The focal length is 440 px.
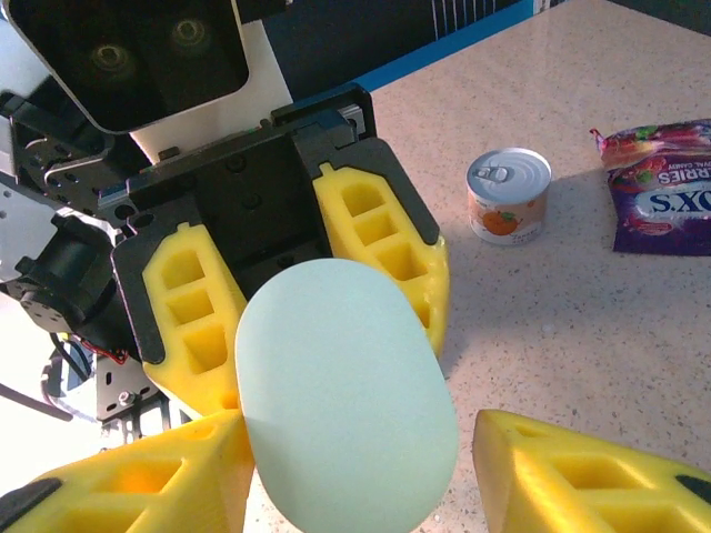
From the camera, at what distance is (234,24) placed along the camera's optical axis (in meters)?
0.10

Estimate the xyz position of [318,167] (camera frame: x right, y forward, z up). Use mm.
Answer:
(-11, 128, 30)

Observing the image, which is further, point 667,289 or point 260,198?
point 667,289

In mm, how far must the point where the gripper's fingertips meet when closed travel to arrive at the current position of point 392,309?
27

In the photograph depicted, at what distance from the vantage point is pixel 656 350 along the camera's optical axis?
13.14 inches

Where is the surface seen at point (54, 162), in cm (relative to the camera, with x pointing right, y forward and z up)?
(-15.4, 21.9, 5.5)

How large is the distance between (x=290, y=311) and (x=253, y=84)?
81 millimetres

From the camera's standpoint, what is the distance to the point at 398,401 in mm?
83

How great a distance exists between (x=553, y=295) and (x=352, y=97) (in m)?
0.30

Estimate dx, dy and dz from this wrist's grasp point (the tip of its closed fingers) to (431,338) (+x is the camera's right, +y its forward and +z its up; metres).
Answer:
(0.017, 0.013, 0.018)

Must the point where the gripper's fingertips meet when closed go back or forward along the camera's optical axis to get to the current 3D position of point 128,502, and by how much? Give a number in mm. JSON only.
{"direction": "back", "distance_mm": 35}

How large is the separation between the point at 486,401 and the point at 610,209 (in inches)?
9.23

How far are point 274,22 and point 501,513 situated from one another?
685 millimetres

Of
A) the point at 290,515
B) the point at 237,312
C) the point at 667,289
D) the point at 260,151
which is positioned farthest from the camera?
the point at 667,289

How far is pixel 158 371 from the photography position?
0.10m

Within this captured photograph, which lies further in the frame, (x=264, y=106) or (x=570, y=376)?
(x=570, y=376)

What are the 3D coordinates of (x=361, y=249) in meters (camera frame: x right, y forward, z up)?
(0.001, 0.116, 0.006)

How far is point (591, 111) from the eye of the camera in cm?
51.4

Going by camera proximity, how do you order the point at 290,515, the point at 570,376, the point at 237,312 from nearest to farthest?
1. the point at 290,515
2. the point at 237,312
3. the point at 570,376

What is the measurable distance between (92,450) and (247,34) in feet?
1.40

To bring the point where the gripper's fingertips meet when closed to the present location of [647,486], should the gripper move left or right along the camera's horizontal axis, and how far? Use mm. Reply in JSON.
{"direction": "right", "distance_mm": 39}

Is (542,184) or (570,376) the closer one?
(570,376)

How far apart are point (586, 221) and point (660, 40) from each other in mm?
339

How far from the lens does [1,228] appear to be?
0.33 metres

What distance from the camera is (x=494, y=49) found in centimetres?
65.1

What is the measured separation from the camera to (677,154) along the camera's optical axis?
15.48 inches

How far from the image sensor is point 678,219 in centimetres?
36.7
